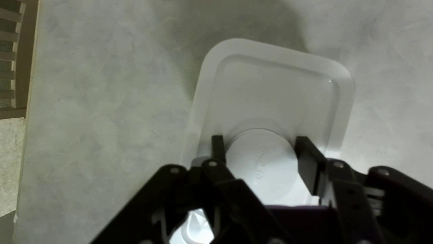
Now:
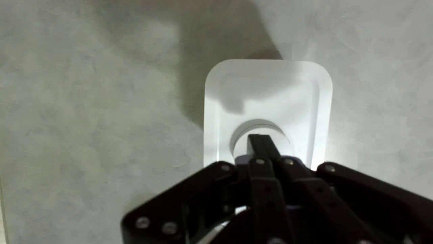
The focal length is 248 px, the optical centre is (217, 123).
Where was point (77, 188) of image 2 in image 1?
[91, 161]
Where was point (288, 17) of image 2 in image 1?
[342, 20]
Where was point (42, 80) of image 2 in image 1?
[84, 49]
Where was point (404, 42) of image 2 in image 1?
out of view
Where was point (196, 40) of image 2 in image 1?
[237, 31]
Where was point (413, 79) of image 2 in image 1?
out of view
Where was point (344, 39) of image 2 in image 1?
[403, 52]
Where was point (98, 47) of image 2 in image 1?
[141, 24]
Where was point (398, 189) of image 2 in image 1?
on the gripper
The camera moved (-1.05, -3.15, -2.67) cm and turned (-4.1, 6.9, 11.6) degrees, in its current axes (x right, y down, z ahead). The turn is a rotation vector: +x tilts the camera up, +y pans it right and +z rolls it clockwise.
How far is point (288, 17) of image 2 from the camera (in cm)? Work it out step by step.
Match in image 1: (342, 20)
Lens distortion: small
Without the rotation = (342, 20) rotated by (4.1, -6.9, -11.6) degrees = (286, -16)
Parallax in y = -16 - 17 = -33 px
Pixels from centre = -16 - 123 = -139 px
Depth = (focal length · move down - pixels from centre · move ahead) / parallax = (248 · (-3.15) - (-139) · (-2.67)) / (-33) = (-781.2 - 371.13) / (-33) = -1152.33 / (-33) = 34.9 cm
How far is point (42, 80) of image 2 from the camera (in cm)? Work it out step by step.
Match in image 1: (84, 49)
Lens distortion: small
Without the rotation = (84, 49) rotated by (4.1, -6.9, -11.6) degrees = (24, 57)
Parallax in y = 57 - 80 = -23 px
Pixels from centre = 57 - 123 = -66 px
Depth = (focal length · move down - pixels from centre · move ahead) / parallax = (248 · (-3.15) - (-66) · (-2.67)) / (-23) = (-781.2 - 176.22) / (-23) = -957.42 / (-23) = 41.6 cm
